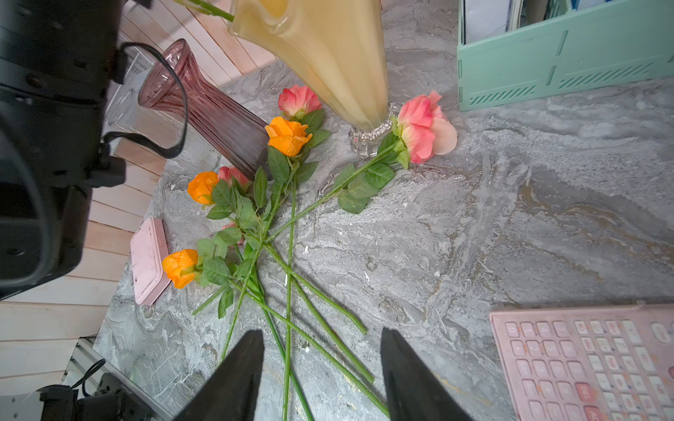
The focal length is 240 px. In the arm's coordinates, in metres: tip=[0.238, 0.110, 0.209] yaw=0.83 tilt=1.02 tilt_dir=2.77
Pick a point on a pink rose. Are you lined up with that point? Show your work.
Pink rose: pixel (298, 100)
Spot straight below the gripper: (419, 335)
Gap right in the picture: about -0.140 m
Gap up in the picture: about 0.349 m
Picture right, in the arm's axes = (cos(yaw), sin(yaw)) = (cos(0.83), sin(0.83)) = (0.675, 0.738)
Picture up, in the arm's axes = (-sin(yaw), cos(yaw)) = (-0.738, 0.675)
Move = gap right * picture right + gap up * picture up = -0.140 * (0.675, 0.738) + 0.349 * (-0.738, 0.675) = (-0.352, 0.132) m
New position = tip + move = (0.238, 0.110) + (-0.352, 0.132) = (-0.114, 0.242) m
Distance to move = sqrt((-0.352)^2 + 0.132^2) = 0.376 m
Lined up (within 0.02 m)? 0.376 >= 0.02, so no
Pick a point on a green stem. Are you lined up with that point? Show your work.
Green stem: pixel (340, 309)
Spot straight below the gripper: (419, 335)
Gap right in the picture: about -0.090 m
Gap up in the picture: about 0.026 m
Picture right, in the arm's axes = (cos(yaw), sin(yaw)) = (cos(0.83), sin(0.83)) = (0.675, 0.738)
Picture up, in the arm's axes = (-sin(yaw), cos(yaw)) = (-0.738, 0.675)
Move = gap right * picture right + gap up * picture up = -0.090 * (0.675, 0.738) + 0.026 * (-0.738, 0.675) = (-0.080, -0.049) m
New position = tip + move = (0.238, 0.110) + (-0.080, -0.049) = (0.158, 0.061) m
Distance to move = sqrt((-0.080)^2 + (-0.049)^2) = 0.094 m
Lined up (within 0.02 m)? 0.094 >= 0.02, so no
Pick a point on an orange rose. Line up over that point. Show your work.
Orange rose: pixel (289, 138)
Spot straight below the gripper: (419, 335)
Gap right in the picture: about -0.141 m
Gap up in the picture: about 0.257 m
Picture right, in the arm's axes = (cos(yaw), sin(yaw)) = (cos(0.83), sin(0.83)) = (0.675, 0.738)
Picture up, in the arm's axes = (-sin(yaw), cos(yaw)) = (-0.738, 0.675)
Move = gap right * picture right + gap up * picture up = -0.141 * (0.675, 0.738) + 0.257 * (-0.738, 0.675) = (-0.285, 0.069) m
New position = tip + move = (0.238, 0.110) + (-0.285, 0.069) = (-0.047, 0.179) m
Distance to move = sqrt((-0.285)^2 + 0.069^2) = 0.293 m
Lined up to begin with (within 0.02 m)? 0.293 >= 0.02, so no
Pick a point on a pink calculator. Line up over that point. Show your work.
Pink calculator: pixel (588, 361)
Spot straight below the gripper: (419, 335)
Gap right in the picture: about 0.123 m
Gap up in the picture: about -0.015 m
Picture right, in the arm's axes = (cos(yaw), sin(yaw)) = (cos(0.83), sin(0.83)) = (0.675, 0.738)
Picture up, in the arm's axes = (-sin(yaw), cos(yaw)) = (-0.738, 0.675)
Move = gap right * picture right + gap up * picture up = 0.123 * (0.675, 0.738) + (-0.015) * (-0.738, 0.675) = (0.094, 0.081) m
New position = tip + move = (0.238, 0.110) + (0.094, 0.081) = (0.332, 0.191) m
Distance to move = sqrt(0.094^2 + 0.081^2) = 0.124 m
Lined up to begin with (within 0.02 m)? 0.124 >= 0.02, so no
